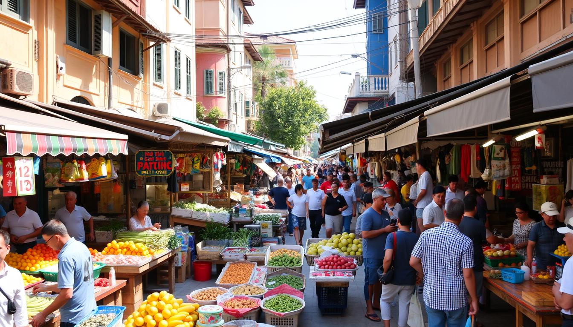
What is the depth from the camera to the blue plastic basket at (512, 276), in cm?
560.5
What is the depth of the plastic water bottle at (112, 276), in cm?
646.5
